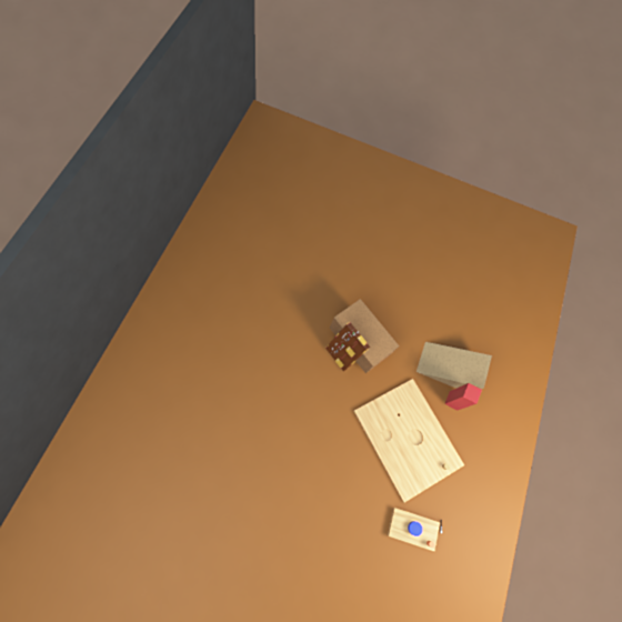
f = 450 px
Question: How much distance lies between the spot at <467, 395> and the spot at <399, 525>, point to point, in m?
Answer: 0.28 meters

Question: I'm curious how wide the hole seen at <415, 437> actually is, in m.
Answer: 0.03 meters

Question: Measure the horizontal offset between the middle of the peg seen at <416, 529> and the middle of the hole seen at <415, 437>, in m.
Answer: 0.17 meters

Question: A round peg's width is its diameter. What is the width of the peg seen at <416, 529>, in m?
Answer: 0.03 meters

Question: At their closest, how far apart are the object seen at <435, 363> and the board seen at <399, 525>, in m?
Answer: 0.28 meters

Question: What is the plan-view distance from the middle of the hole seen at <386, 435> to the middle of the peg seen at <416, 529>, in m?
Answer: 0.18 meters

